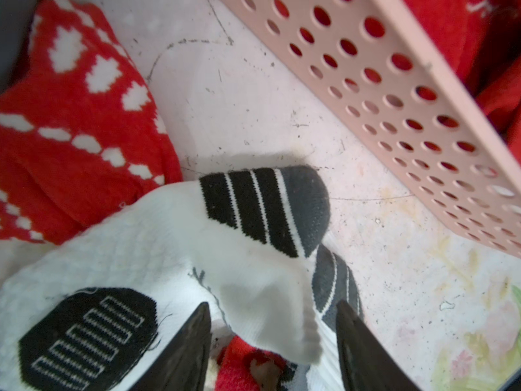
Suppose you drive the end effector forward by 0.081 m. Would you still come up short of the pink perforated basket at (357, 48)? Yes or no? no
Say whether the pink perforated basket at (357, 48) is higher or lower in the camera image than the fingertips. higher
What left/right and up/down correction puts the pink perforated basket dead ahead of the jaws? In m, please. right: 0.031 m / up: 0.095 m
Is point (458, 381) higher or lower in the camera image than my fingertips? lower
